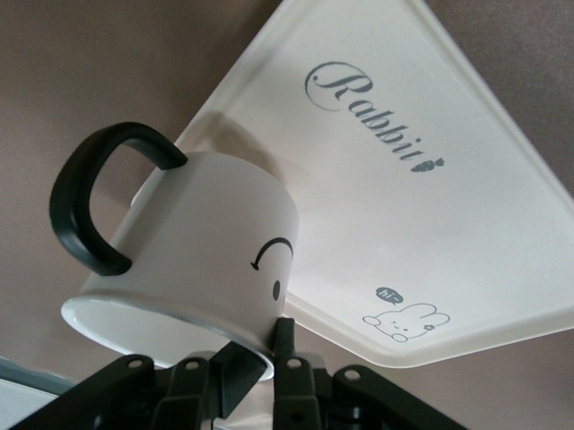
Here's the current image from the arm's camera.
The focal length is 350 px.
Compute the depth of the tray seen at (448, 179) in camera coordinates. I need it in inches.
7.6 inches

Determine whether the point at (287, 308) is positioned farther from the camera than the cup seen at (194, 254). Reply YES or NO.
YES

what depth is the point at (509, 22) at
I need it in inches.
5.5 inches

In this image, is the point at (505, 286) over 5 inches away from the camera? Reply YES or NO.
YES

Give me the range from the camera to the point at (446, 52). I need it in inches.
5.8 inches

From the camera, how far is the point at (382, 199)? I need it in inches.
8.3 inches

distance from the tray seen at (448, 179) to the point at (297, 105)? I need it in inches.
3.7 inches

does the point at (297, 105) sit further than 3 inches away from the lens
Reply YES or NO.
YES

